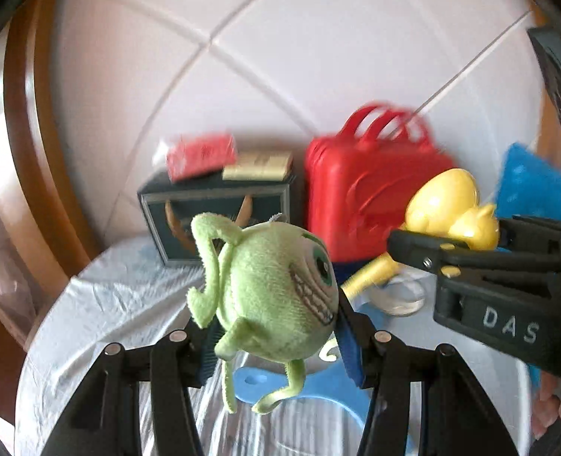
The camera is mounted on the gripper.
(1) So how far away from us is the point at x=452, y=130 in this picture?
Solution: about 41.7 cm
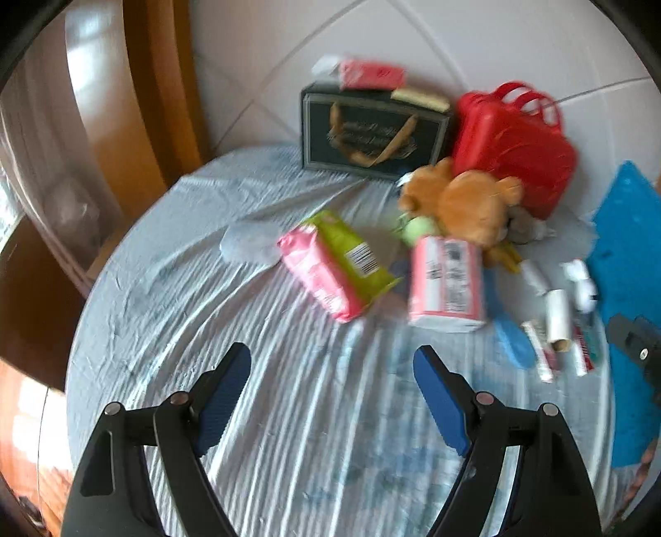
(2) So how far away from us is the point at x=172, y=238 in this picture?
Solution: about 36.6 cm
